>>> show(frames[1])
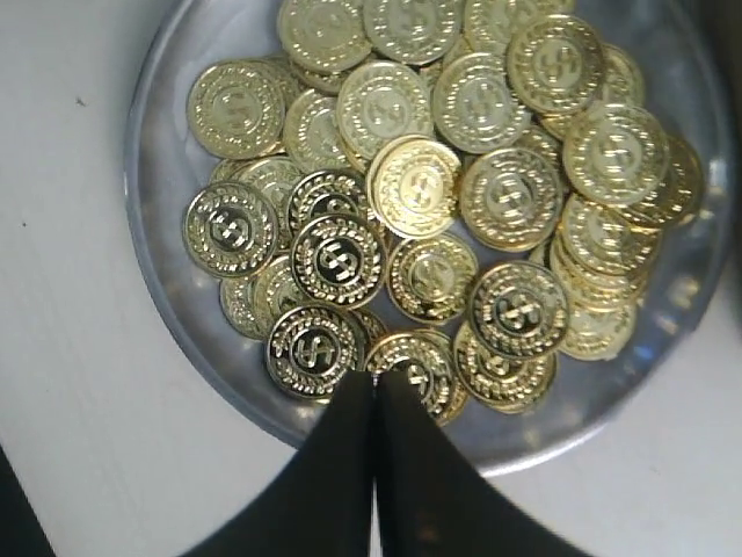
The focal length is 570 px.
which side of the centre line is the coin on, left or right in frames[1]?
left

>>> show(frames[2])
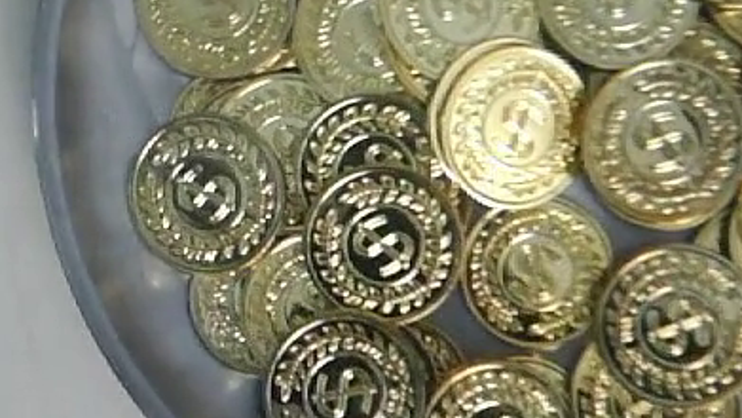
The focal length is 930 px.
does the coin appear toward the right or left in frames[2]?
left

